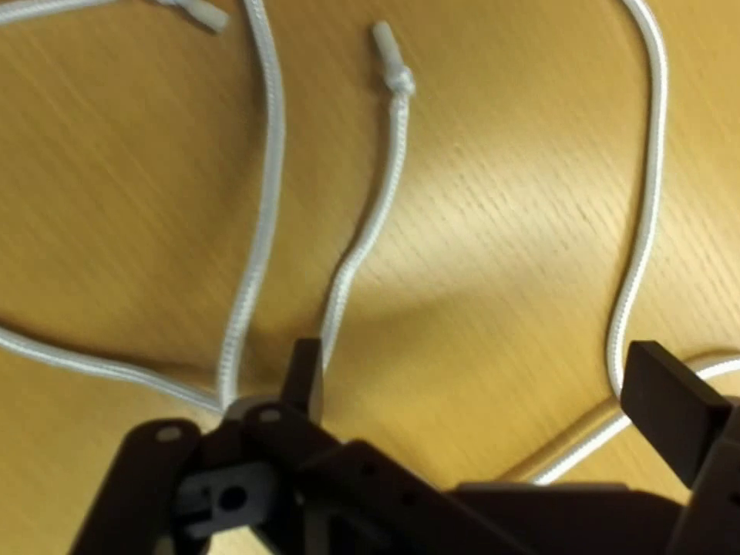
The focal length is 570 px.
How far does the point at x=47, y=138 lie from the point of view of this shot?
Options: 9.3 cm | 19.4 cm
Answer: 19.4 cm
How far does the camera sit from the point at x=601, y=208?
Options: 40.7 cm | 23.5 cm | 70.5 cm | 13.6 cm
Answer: 23.5 cm
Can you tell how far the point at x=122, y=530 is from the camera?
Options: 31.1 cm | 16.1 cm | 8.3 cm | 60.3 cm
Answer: 8.3 cm
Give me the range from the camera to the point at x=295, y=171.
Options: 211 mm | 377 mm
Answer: 211 mm
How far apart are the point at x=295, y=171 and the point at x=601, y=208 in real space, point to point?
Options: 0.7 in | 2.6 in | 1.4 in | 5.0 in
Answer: 5.0 in
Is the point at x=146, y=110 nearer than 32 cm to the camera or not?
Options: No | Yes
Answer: Yes
